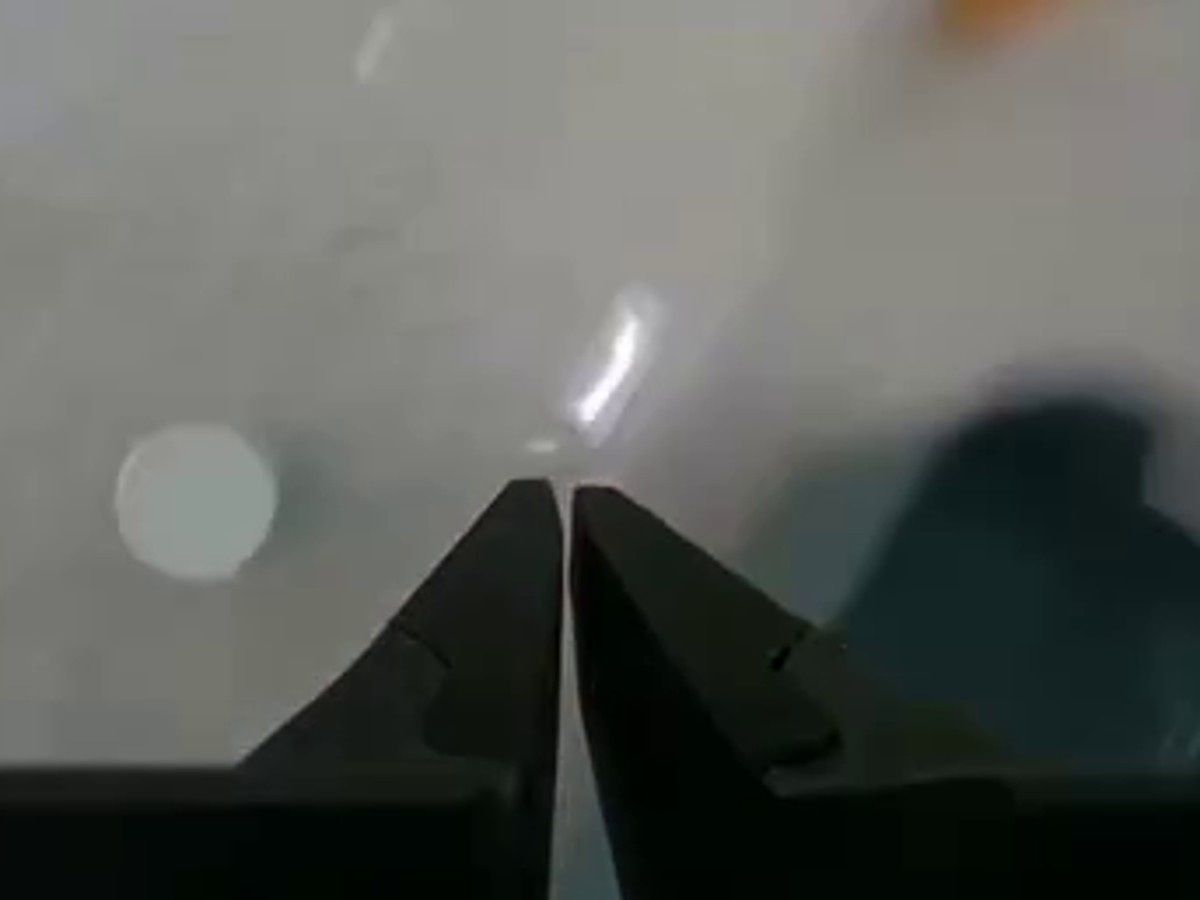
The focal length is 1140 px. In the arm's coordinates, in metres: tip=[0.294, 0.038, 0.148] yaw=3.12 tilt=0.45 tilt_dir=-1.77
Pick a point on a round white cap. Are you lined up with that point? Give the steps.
Round white cap: pixel (194, 499)
Where the gripper would land: (453, 481)
Gap right in the image ≈ -0.051 m
Gap up in the image ≈ -0.001 m
Image right, in the arm's axes = (cos(yaw), sin(yaw)) = (cos(3.12), sin(3.12)) = (-1.000, 0.022)
Image up, in the arm's axes = (-sin(yaw), cos(yaw)) = (-0.022, -1.000)
Move = gap right × image right + gap up × image up = -0.051 × (-1.000, 0.022) + (-0.001) × (-0.022, -1.000) = (0.051, 0.000) m
Target = tip + move = (0.294, 0.038) + (0.051, 0.000) = (0.345, 0.038) m
Length of the move = √(0.051² + 0.000²) = 0.051 m
Lined up (within 0.02 m)? 0.051 ≥ 0.02, so no
